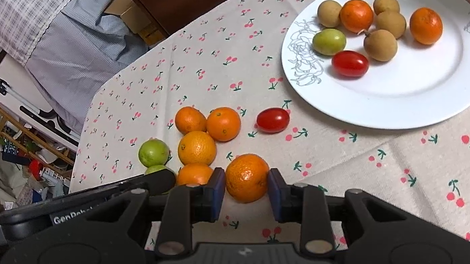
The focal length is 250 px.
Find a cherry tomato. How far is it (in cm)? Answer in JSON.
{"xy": [272, 120], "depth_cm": 19.5}
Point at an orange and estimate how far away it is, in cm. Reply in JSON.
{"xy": [247, 182], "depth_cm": 14.5}
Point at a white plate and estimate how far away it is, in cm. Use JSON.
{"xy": [416, 91], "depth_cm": 15.3}
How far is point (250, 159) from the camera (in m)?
0.152
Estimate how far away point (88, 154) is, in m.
0.340
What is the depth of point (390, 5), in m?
0.186
